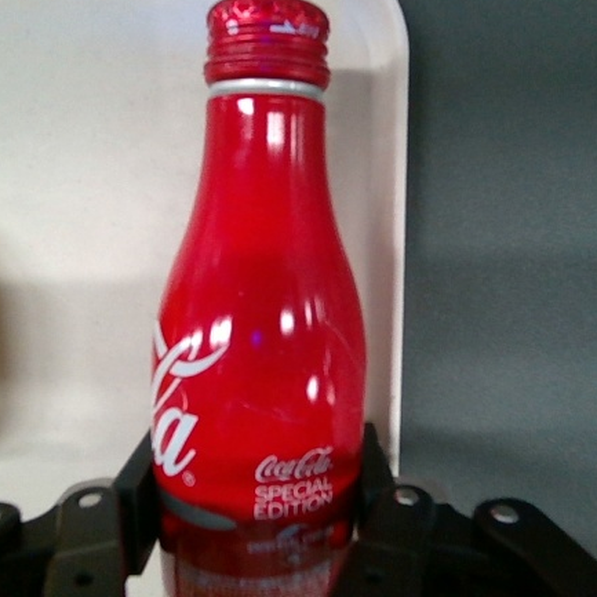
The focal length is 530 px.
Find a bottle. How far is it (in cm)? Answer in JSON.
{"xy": [259, 377], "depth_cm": 10.4}
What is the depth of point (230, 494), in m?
0.107
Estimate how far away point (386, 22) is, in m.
0.158
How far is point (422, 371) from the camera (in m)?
0.170
